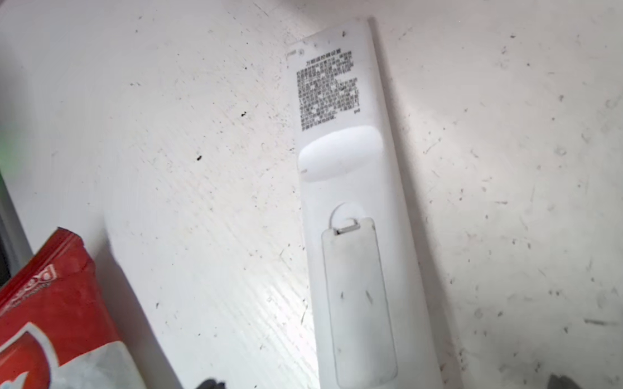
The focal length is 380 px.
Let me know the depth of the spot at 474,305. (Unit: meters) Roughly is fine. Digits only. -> 0.15
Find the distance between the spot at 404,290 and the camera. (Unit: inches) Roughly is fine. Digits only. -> 6
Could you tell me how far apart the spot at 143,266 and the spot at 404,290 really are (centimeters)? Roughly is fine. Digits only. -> 16
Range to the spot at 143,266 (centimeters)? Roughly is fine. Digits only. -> 24
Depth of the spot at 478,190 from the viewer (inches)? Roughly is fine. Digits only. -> 6
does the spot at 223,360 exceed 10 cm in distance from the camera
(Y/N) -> Y
